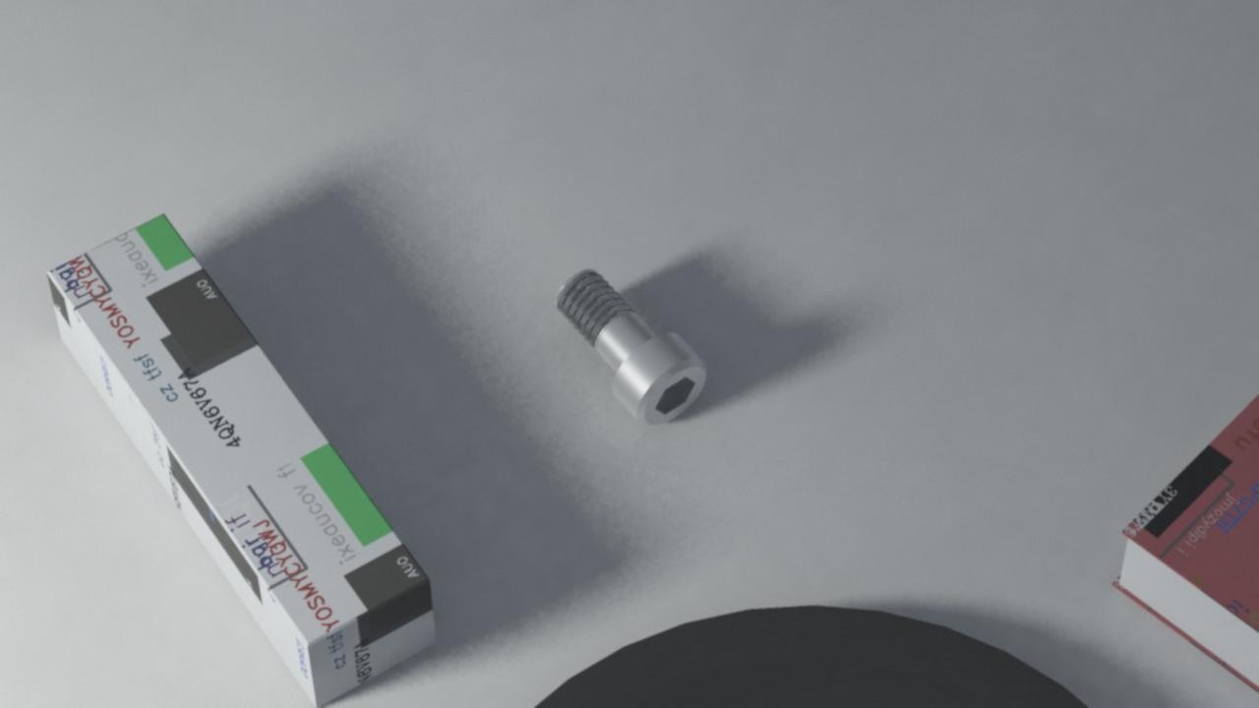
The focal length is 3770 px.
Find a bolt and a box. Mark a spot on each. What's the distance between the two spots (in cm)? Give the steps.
Bolt: at (632, 350), depth ≈ 131.1 cm
Box: at (243, 460), depth ≈ 126.4 cm
Difference in the image plane ≈ 13.6 cm
Depth difference = 131.1 - 126.4 = 4.7 cm
Straight-line distance = √(difference in the image plane² + depth difference²) = √(13.6² + 4.7²) = 14.4 cm
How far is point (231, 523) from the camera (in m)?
1.250
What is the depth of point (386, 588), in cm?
123.6
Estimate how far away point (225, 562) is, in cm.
127.6
